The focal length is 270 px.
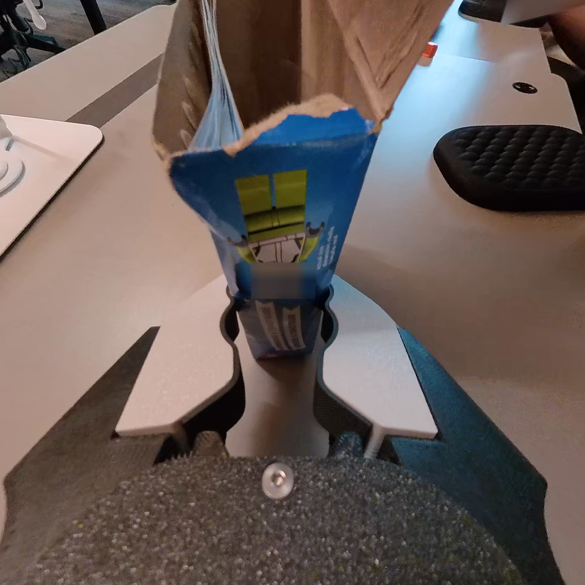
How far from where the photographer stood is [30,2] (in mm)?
230

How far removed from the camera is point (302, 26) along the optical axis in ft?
0.349

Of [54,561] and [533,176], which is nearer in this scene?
[54,561]

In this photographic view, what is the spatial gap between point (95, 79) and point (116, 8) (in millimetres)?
3445

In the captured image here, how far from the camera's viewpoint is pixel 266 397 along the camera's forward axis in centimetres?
17.6

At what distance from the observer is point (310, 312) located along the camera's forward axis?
0.383 ft

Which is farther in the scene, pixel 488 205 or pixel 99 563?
pixel 488 205

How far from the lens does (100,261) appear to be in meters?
0.222

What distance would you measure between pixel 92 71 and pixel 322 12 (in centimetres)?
49.2

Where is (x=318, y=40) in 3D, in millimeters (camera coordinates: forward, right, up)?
(97, 9, 89)

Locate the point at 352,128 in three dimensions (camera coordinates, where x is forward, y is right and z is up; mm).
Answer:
(55, 12, 33)

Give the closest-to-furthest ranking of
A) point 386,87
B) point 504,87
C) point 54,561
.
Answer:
point 54,561
point 386,87
point 504,87

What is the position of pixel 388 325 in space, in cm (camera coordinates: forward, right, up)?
(9.5, 3.3, -1.2)

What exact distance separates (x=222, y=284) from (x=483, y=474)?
0.099 metres

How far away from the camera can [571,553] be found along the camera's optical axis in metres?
0.146

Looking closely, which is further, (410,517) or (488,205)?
(488,205)

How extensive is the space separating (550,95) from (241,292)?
23.13 inches

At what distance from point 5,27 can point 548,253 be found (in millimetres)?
2817

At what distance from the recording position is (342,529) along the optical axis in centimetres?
4.3

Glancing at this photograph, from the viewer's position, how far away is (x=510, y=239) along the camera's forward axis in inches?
10.36

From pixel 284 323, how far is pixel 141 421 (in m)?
0.071

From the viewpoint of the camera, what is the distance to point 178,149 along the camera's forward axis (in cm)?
6.1

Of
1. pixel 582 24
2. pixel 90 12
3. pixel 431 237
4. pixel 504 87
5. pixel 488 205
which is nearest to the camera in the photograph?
pixel 431 237
